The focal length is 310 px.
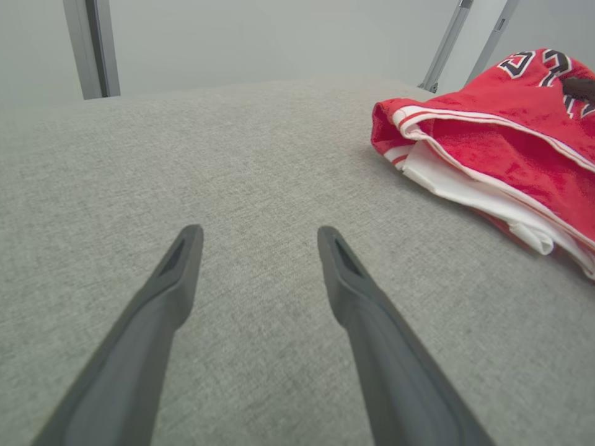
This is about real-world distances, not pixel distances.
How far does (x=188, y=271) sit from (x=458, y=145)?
0.204m

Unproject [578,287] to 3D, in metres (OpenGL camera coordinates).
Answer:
(0.163, -0.038, -0.185)

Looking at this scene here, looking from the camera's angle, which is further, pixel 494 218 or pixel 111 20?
pixel 111 20

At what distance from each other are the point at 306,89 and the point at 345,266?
0.276 metres

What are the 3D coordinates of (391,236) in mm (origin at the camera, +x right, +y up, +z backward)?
(51, -7, -172)

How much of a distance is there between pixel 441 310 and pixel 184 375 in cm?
11.3

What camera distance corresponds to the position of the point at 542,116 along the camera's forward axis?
23.3 centimetres

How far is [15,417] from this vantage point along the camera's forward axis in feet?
0.258

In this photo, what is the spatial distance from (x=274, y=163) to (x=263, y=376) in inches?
5.19

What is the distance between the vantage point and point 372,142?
0.740 feet

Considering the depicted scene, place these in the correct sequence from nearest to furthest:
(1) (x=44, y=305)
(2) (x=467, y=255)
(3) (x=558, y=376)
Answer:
(1) (x=44, y=305)
(3) (x=558, y=376)
(2) (x=467, y=255)

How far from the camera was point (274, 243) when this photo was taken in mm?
148

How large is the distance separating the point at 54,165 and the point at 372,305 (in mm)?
185

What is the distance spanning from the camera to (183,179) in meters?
0.170

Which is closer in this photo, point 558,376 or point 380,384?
point 380,384

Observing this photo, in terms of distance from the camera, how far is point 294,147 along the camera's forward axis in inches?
8.70

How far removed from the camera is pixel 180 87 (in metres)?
0.592

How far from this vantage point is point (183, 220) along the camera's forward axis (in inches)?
5.75

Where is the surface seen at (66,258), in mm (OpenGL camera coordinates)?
(-96, -15, -118)

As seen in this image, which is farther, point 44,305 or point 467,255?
point 467,255

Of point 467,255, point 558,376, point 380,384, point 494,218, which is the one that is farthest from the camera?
point 494,218

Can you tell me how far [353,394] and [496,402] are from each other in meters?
0.059

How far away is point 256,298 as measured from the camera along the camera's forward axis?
12.5cm
